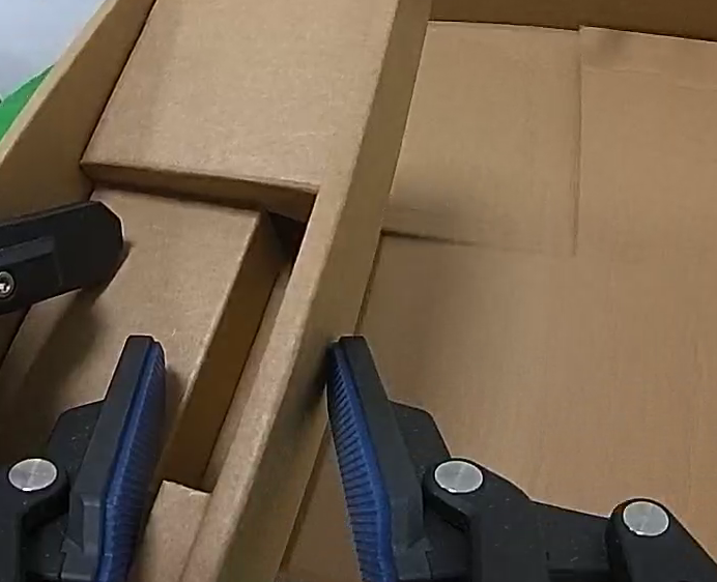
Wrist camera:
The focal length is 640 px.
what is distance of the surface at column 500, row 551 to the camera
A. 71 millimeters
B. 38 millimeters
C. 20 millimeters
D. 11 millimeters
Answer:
A. 71 millimeters
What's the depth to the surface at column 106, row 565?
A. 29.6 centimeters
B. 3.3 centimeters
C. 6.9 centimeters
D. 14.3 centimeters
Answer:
C. 6.9 centimeters
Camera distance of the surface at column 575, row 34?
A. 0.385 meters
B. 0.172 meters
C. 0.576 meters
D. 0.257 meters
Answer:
A. 0.385 meters
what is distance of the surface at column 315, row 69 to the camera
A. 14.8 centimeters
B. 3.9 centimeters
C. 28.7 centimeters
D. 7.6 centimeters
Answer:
A. 14.8 centimeters
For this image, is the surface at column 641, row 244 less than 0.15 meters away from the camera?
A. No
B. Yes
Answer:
A. No
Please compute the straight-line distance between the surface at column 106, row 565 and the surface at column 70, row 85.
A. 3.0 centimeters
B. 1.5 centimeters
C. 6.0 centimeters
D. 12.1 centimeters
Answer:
D. 12.1 centimeters
